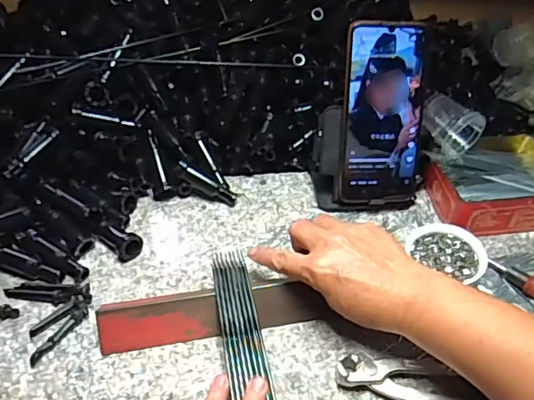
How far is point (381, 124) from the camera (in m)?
0.501
